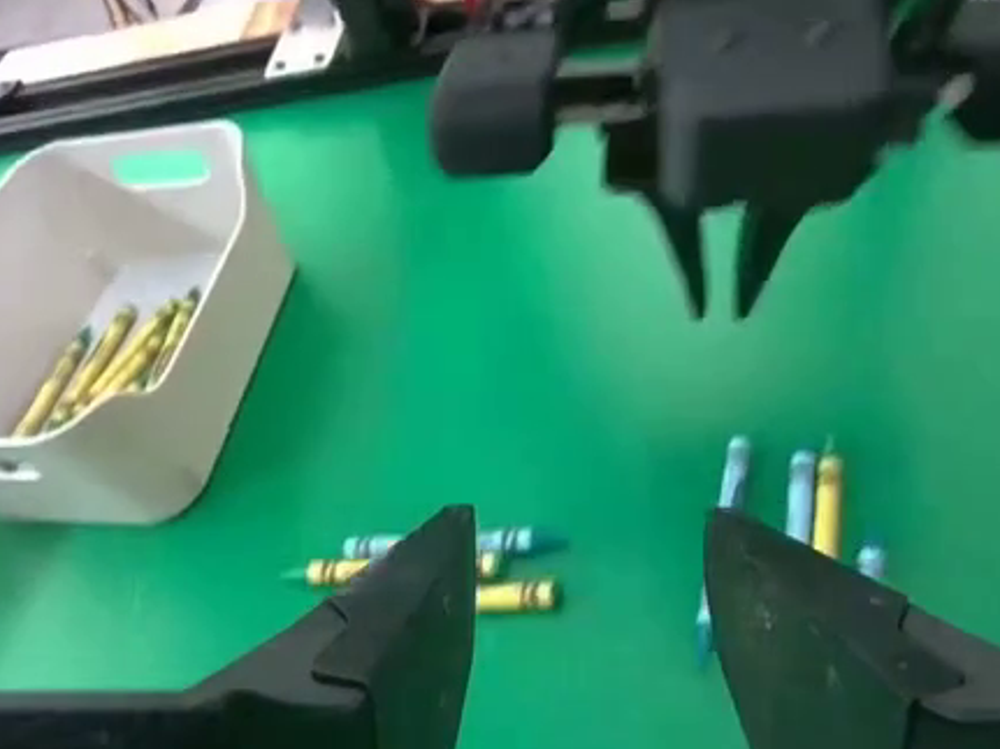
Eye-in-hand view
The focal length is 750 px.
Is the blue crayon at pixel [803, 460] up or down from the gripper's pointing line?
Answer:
Down
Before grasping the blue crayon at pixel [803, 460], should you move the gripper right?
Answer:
Yes
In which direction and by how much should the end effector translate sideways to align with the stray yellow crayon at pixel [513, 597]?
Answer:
1.4 centimeters to the left
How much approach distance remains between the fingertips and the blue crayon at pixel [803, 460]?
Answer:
16.9 centimeters
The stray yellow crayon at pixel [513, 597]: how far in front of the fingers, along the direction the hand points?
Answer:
14.4 centimeters
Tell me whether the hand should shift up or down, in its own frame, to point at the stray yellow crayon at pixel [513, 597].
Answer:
Down
